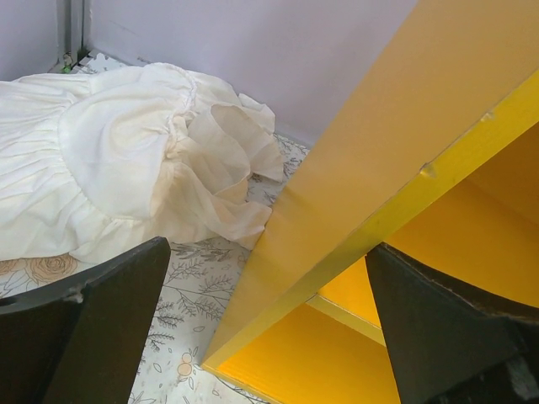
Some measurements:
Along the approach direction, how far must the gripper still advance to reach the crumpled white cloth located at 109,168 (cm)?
Approx. 12.5 cm.
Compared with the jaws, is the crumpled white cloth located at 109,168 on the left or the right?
Hmm, left.
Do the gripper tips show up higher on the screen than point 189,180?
No.
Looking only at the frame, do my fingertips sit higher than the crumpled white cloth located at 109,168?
No.
